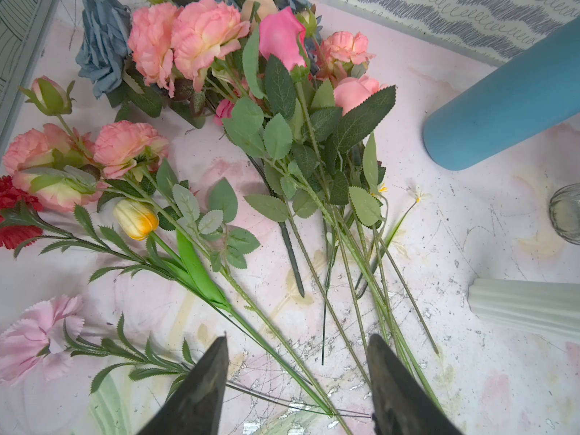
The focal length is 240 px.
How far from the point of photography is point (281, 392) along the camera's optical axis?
289 mm

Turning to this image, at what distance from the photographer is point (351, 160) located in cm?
26.1

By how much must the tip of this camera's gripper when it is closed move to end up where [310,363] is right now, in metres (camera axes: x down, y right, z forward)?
(0.117, 0.021, 0.204)

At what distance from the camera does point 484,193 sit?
1.303 feet

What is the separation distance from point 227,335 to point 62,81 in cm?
33.7

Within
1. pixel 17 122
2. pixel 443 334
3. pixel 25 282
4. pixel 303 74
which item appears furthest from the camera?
pixel 443 334

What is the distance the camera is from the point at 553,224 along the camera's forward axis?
1.366 ft

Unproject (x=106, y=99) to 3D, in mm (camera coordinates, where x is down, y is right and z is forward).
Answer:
(-133, -219, 295)

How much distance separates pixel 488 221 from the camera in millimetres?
390

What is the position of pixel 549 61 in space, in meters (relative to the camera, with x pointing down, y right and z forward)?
(-0.144, 0.255, 0.227)

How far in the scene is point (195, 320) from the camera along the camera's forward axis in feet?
0.924

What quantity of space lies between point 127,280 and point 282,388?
8.23 inches

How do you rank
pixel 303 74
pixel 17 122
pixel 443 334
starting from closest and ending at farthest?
pixel 303 74 → pixel 17 122 → pixel 443 334

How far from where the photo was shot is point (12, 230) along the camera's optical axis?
0.238 m

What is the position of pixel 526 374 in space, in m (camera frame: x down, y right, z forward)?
(0.221, 0.358, 0.360)

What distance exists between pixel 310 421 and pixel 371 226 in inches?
8.89

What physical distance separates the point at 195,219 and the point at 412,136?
1.131ft

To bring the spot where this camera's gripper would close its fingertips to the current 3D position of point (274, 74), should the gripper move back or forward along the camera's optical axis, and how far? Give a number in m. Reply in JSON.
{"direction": "forward", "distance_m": 0.120}

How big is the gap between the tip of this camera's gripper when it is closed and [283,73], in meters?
0.208

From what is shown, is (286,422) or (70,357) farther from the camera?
(286,422)

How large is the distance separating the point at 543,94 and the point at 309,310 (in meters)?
0.335

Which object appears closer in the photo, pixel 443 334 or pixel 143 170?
pixel 143 170

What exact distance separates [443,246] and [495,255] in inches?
3.92

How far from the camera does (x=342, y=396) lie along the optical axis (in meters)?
0.302

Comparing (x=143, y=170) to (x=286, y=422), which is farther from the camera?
(x=286, y=422)

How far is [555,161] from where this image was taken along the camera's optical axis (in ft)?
1.463

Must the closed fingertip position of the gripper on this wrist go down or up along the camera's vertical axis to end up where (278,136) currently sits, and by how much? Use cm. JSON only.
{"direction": "up", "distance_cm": 12.1}
